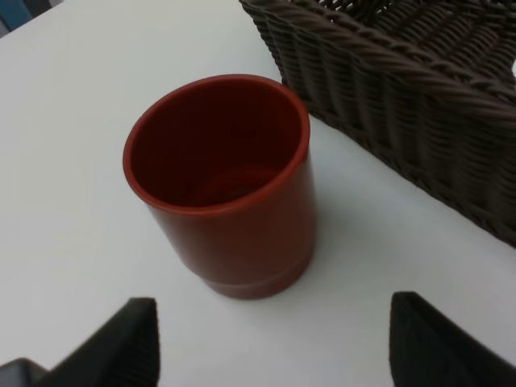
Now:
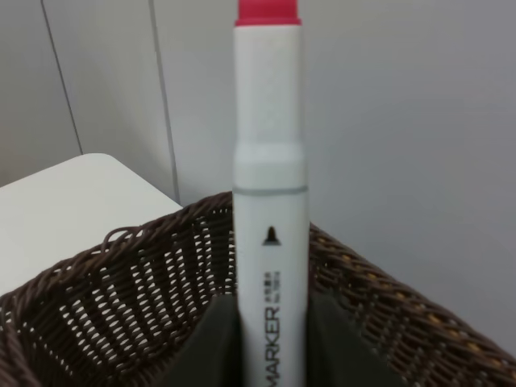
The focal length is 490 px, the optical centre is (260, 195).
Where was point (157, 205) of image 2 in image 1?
out of view
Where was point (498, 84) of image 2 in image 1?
out of view
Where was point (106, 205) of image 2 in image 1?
out of view
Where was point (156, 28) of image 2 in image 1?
out of view
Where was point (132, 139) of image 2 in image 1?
out of view
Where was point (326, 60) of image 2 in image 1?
out of view
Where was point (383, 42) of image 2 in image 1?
out of view
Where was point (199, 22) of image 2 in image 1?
out of view
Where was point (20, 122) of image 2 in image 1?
out of view
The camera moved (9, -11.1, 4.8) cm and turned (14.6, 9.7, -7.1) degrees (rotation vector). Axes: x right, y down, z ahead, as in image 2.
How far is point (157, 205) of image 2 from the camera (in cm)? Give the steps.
Same point in image 1: out of view, so can't triangulate
Depth by eye ≈ 54.0 cm
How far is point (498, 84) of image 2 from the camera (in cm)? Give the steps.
Same point in image 1: out of view, so can't triangulate
Depth by eye ≈ 30.9 cm
